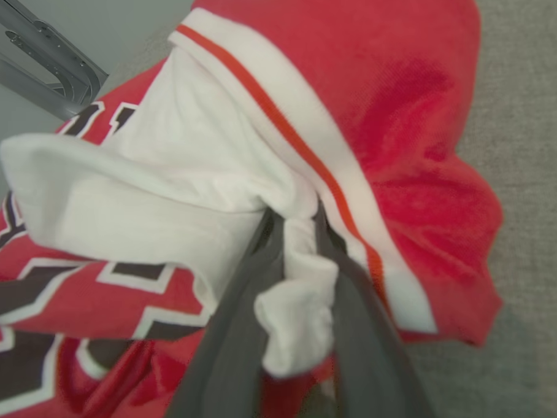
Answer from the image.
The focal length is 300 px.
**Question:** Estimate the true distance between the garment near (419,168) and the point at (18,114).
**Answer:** Around 0.763 m.

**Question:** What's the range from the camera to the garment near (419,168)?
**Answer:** Around 0.072 m.

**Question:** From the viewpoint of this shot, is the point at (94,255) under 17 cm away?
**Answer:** Yes.

